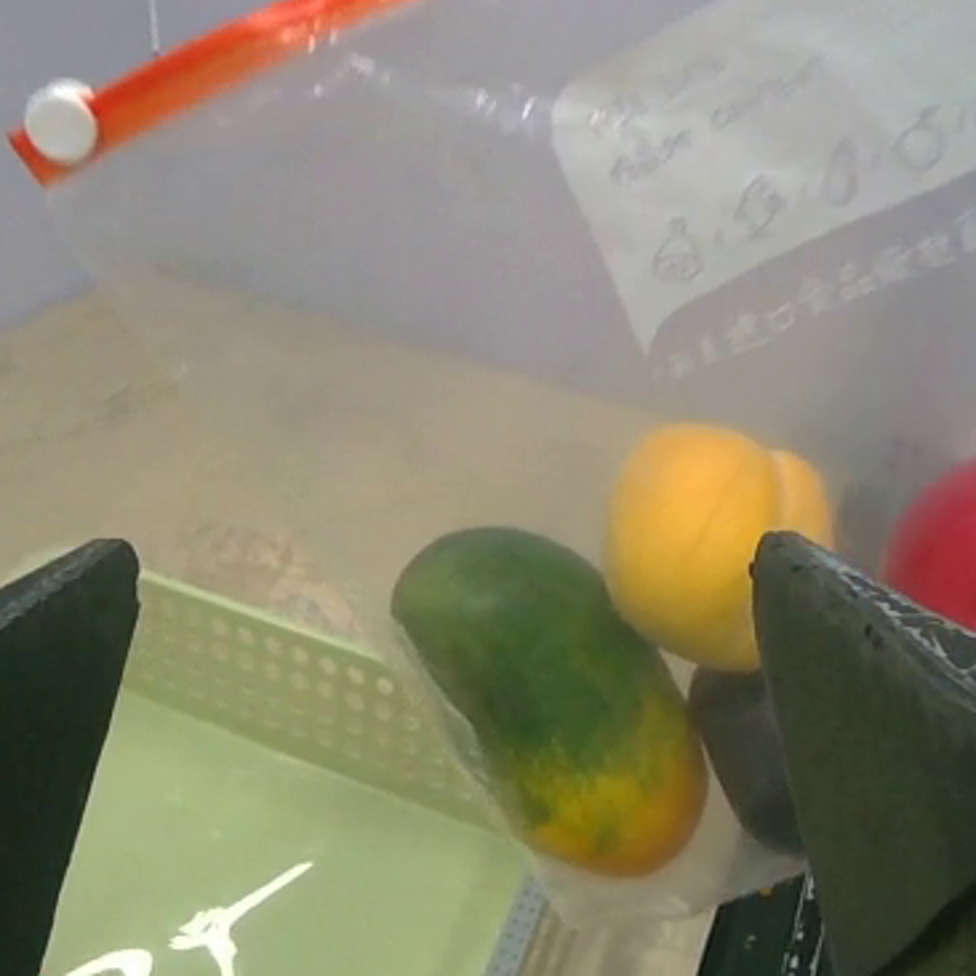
Q1. What's the sideways correction so the jaws line up with the pale green tray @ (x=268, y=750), in cm?
A1. 11 cm left

Q2. How far forward is the pale green tray, measured from the fingertips along where the gripper points, in cm?
A2. ~14 cm

